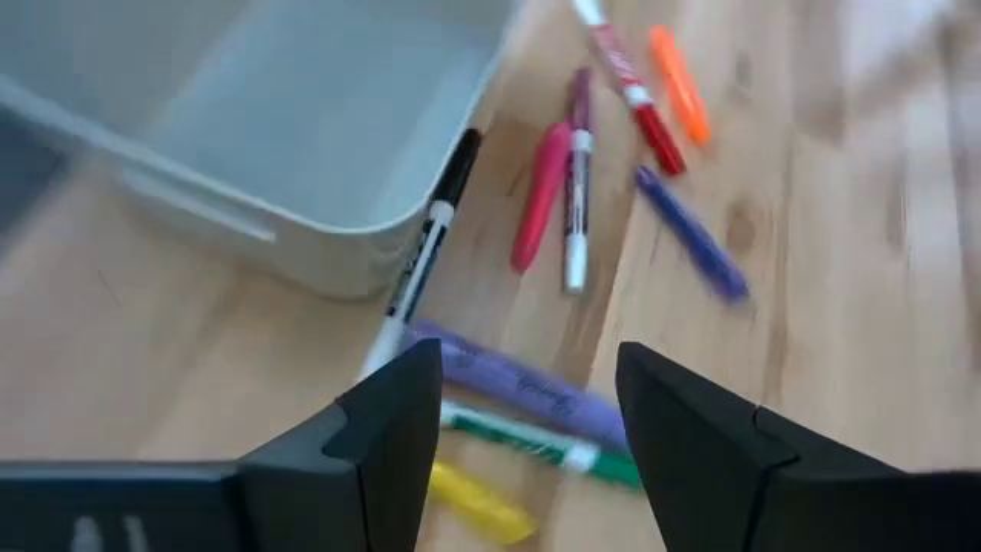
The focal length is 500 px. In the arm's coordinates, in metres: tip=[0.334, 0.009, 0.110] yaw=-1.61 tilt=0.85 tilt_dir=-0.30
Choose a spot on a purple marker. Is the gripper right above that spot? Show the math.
Purple marker: at (514, 373)
Going straight down, the gripper lands at: (443, 442)
Gap right in the image: about 0.030 m
Gap up in the image: about 0.030 m
Image right, in the arm's axes = (cos(yaw), sin(yaw)) = (cos(-1.61), sin(-1.61)) = (-0.039, -0.999)
Image up, in the arm's axes = (-sin(yaw), cos(yaw)) = (0.999, -0.039)
Move = gap right * image right + gap up * image up = 0.030 * (-0.039, -0.999) + 0.030 * (0.999, -0.039) = (0.029, -0.031) m
Goal = tip + move = (0.334, 0.009) + (0.029, -0.031) = (0.363, -0.022) m
Distance to move = sqrt(0.029^2 + (-0.031)^2) = 0.042 m
Lined up (within 0.02 m)? 0.042 >= 0.02, so no
